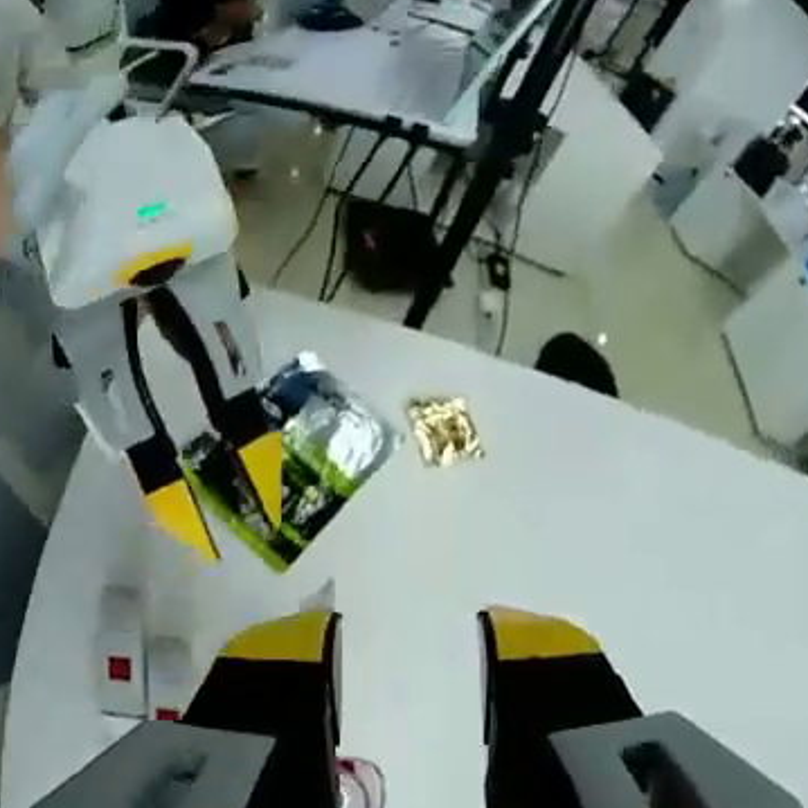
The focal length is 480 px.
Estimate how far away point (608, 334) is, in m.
2.00
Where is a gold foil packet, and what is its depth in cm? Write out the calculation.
Location: (444, 431)
Endpoints: (438, 396), (452, 465)
Span in pixels = sqrt((452 - 438)**2 + (465 - 396)**2) = 70 px
Actual span ~ 6.7 cm
Distance from the camera = focal length * actual span / span in pixels = 480 * 6.7 / 70 = 45.9 cm
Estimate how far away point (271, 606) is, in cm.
29.7
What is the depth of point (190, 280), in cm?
18.7
